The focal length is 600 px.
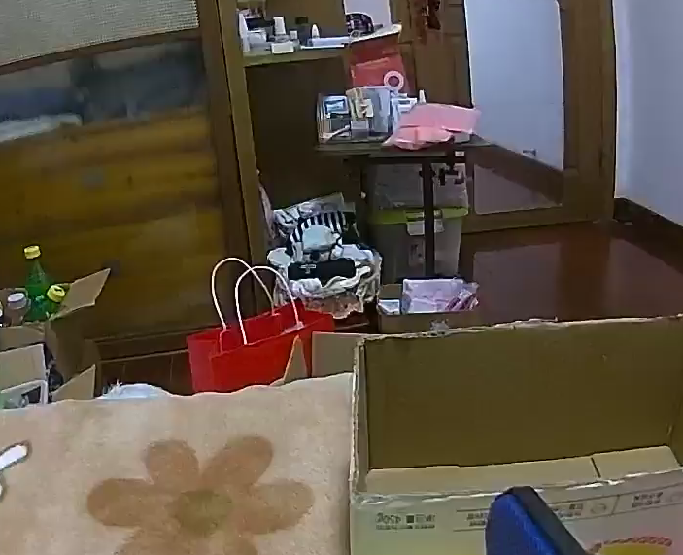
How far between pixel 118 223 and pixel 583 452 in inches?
49.37

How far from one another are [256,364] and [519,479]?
589mm

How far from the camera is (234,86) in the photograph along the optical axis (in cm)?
124.3

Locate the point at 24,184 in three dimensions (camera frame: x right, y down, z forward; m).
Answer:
(-0.759, -0.240, 1.304)

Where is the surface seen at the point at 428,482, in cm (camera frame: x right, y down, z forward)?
(6.3, 13.7, 39.0)

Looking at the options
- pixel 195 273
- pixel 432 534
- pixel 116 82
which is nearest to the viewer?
pixel 432 534

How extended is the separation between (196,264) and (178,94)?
426mm

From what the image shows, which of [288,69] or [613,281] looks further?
[613,281]

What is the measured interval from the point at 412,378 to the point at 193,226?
3.761 ft

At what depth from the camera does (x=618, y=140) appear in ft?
7.333

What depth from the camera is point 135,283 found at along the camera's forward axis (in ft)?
4.769

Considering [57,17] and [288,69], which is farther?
[288,69]

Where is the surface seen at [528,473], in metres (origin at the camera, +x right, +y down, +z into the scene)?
(0.135, 0.133, 0.391)

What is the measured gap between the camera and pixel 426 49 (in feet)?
6.268

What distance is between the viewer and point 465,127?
4.080 ft

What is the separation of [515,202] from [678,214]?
2.138ft

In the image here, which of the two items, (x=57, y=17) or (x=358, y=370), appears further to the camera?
(x=57, y=17)

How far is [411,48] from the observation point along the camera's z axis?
1897 mm

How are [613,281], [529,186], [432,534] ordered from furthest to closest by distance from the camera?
[529,186] > [613,281] > [432,534]

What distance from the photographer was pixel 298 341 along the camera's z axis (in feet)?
3.074

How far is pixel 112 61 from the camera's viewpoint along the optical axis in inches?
50.41

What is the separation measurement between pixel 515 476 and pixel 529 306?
4.606 feet

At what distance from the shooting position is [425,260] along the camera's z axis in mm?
1498
